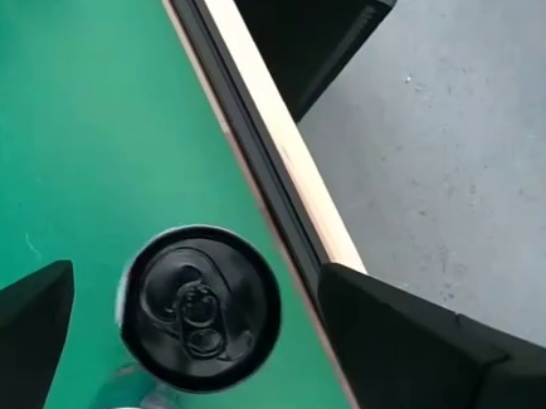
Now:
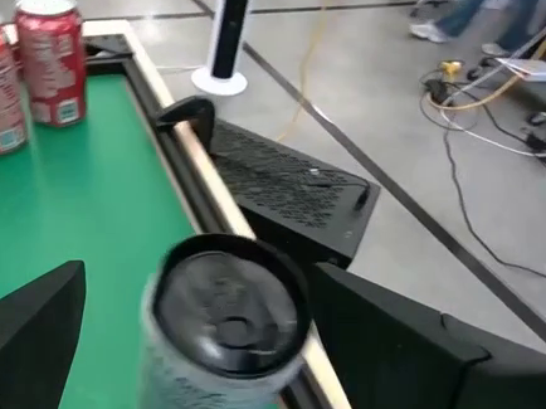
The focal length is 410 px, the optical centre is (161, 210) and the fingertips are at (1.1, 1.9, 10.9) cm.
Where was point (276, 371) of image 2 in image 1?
[238, 382]
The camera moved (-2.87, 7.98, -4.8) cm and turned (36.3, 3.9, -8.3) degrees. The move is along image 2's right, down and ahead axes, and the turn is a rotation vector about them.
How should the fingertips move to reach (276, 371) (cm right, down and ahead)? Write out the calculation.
Match in image 1: (238, 382)
Lens distortion: small
With the camera's turn undone = (238, 382) rotated by (-36.3, -3.9, 8.3) degrees = (183, 906)
Disparity in y = 906 - 371 = 535 px
Pixels from centre = 906 - 210 = 696 px
Depth = (focal length * move down - pixels from centre * move ahead) / disparity = (410 * 7.98 - 696 * (-4.8)) / 535 = (3271.8 - (-3340.8)) / 535 = 6612.6 / 535 = 12.4 cm
Right of the camera = (x - centre x) * depth / focal length = (276 - 161) * 12.4 / 410 = 3.5 cm
Down from the camera = (y - centre y) * depth / focal length = (371 - 210) * 12.4 / 410 = 4.9 cm
From the fingertips = (right, down, depth) - fingertips = (3.5, 4.9, 12.4) - (1.1, 1.9, 10.9) = (2.4, 3.0, 1.5) cm
If I closed now, would that point be between the fingertips? no
